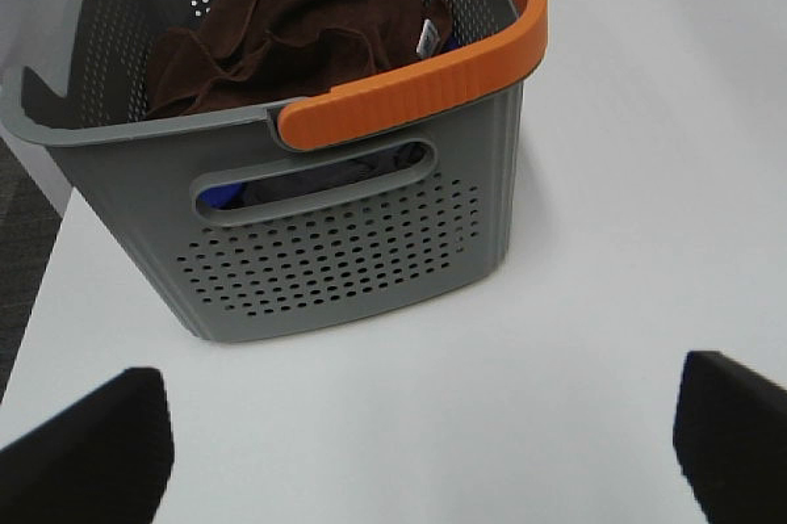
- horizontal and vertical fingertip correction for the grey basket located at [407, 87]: Left 0.1 inches and up 1.3 inches.
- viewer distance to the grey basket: 11.2 inches.
